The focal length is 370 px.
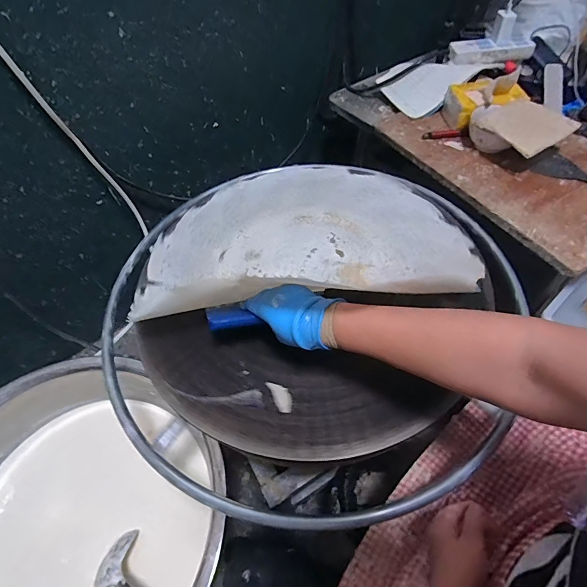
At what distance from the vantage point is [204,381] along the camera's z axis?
0.540 m

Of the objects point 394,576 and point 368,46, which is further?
point 368,46

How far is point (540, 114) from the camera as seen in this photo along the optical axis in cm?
79.5

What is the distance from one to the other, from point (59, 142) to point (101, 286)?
441 millimetres

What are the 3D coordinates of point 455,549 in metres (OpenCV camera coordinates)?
(0.178, 0.281, 0.410)

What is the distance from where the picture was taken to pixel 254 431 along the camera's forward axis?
1.613 ft

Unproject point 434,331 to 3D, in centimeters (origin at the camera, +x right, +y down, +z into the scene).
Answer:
(13.9, 3.7, 37.0)

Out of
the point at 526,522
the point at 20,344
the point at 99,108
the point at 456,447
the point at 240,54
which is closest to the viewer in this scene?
the point at 526,522

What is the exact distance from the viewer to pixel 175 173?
3.331 feet

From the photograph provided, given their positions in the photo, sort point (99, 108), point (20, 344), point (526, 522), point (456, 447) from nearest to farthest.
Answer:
point (526, 522), point (456, 447), point (99, 108), point (20, 344)

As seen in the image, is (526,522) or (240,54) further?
(240,54)

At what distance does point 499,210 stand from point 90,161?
0.864 m

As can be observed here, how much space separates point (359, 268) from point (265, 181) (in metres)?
0.292

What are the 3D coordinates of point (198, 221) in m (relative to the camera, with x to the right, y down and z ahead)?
(-0.183, -0.139, 0.724)

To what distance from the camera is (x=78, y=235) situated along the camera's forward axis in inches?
38.03

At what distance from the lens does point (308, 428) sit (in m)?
0.492

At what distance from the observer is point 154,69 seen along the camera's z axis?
0.821m

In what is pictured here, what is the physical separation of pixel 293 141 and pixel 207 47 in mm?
402

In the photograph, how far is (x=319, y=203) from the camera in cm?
73.7

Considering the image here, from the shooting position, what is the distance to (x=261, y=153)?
1.159m

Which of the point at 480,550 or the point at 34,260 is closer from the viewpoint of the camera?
the point at 480,550

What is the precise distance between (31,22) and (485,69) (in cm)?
96.3

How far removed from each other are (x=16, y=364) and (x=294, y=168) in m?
0.996
